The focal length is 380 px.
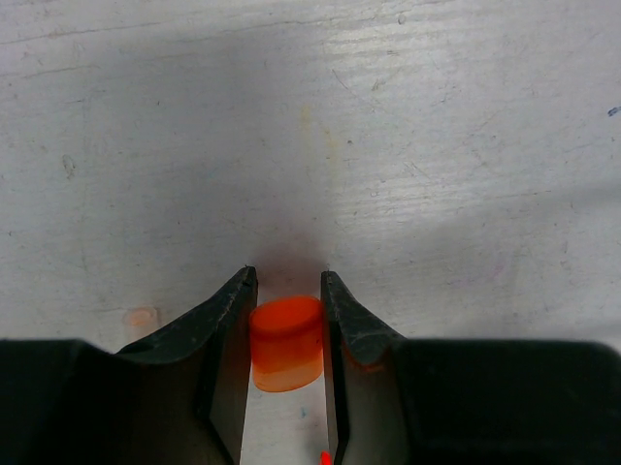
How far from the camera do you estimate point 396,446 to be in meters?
0.04

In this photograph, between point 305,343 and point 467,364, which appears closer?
point 467,364

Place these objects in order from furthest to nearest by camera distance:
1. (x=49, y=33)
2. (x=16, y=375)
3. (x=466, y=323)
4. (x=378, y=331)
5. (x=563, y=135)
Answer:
(x=466, y=323)
(x=563, y=135)
(x=49, y=33)
(x=378, y=331)
(x=16, y=375)

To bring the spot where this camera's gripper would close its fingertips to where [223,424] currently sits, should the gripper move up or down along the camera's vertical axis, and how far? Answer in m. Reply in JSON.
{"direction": "down", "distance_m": 0.025}

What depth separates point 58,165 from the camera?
5.17 inches

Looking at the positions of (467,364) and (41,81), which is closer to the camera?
(467,364)

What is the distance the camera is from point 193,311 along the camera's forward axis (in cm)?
10.1

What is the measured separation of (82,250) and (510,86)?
0.544ft

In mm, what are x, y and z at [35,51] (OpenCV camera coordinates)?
(-84, -58, 118)

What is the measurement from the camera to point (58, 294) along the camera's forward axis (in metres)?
0.15

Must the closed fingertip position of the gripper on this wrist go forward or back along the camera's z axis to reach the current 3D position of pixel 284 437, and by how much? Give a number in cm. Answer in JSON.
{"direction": "forward", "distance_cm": 3.9}

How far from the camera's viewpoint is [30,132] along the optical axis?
12.7 cm

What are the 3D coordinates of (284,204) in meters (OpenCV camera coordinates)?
(-0.007, -0.012, 0.141)

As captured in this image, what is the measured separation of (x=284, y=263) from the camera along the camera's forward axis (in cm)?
15.1

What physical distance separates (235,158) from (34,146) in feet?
0.22

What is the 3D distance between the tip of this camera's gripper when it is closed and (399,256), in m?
0.04

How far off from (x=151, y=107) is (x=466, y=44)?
106 millimetres

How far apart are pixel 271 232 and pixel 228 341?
2.50 inches

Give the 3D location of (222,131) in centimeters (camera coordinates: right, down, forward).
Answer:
(-2.8, -3.6, 13.0)

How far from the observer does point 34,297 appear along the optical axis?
5.93 inches

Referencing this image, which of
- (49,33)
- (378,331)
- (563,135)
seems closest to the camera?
(378,331)

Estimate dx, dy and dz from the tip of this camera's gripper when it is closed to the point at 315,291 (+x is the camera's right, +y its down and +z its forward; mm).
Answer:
(10, 6, 7)

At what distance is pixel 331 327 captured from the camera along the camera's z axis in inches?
3.55

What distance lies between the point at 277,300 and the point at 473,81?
0.341 feet

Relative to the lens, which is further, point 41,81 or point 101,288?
point 101,288

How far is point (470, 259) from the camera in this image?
0.508 feet

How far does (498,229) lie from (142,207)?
0.449ft
